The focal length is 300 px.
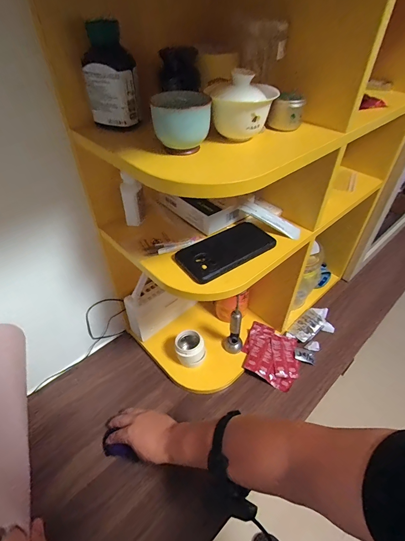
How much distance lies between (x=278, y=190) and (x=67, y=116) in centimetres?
36.5

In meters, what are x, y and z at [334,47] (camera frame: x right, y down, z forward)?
(0.190, -0.319, 0.423)

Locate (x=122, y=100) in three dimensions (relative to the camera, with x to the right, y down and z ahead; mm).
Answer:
(-104, -222, 387)

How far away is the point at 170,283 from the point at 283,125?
0.907 feet

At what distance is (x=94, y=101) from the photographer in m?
0.401

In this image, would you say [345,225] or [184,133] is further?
[345,225]

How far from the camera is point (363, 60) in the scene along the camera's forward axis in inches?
14.58

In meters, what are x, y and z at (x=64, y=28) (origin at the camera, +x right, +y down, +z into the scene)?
(-0.166, -0.292, 0.357)

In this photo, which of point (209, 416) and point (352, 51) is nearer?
point (352, 51)

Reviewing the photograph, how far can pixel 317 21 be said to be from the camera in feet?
1.484

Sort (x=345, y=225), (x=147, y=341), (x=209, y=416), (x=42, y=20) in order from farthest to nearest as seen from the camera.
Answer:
1. (x=345, y=225)
2. (x=147, y=341)
3. (x=209, y=416)
4. (x=42, y=20)

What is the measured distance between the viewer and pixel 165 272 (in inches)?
18.07

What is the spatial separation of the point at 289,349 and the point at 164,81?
61.4 centimetres

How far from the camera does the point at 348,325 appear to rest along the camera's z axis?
3.606 ft

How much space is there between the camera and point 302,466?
0.317 meters

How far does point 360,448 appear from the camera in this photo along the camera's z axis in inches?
11.42

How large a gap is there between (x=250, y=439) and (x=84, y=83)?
1.685 feet

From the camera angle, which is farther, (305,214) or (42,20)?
(305,214)

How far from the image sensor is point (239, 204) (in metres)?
0.528

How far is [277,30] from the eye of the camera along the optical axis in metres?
0.383

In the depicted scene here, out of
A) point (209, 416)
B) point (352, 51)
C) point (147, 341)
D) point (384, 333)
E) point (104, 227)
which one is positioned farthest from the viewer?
point (384, 333)

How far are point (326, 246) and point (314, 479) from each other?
2.698ft

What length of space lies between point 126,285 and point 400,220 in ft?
3.439
